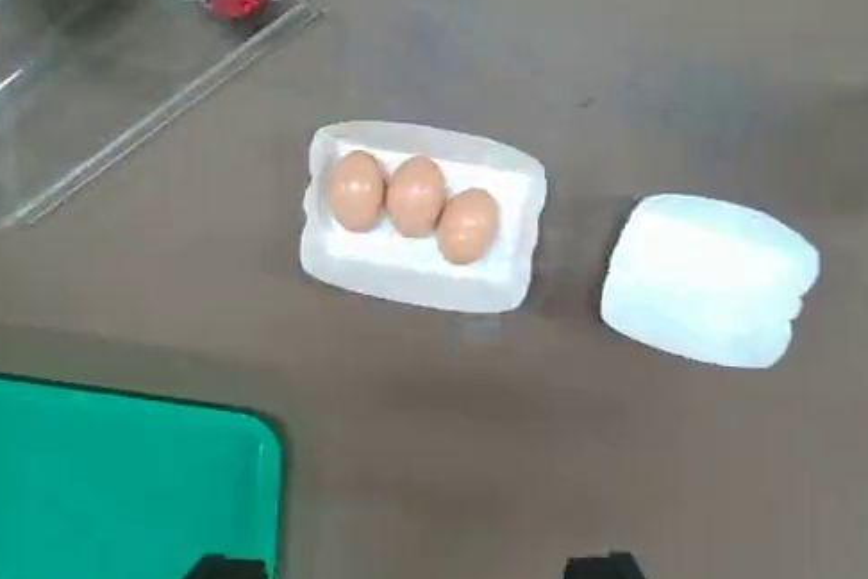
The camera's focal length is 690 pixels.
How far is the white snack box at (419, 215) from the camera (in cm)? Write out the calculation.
True size ≈ 17.7 cm
Opposite edges: (306, 195), (536, 236)
Apparent size = √((536 − 306)² + (236 − 195)²) = 234 px
Distance from the camera = focal length × true size ÷ apparent size = 690 × 17.7 ÷ 234 = 52.2 cm
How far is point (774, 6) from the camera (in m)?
0.485
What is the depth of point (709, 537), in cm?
60.6
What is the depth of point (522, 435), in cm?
58.3
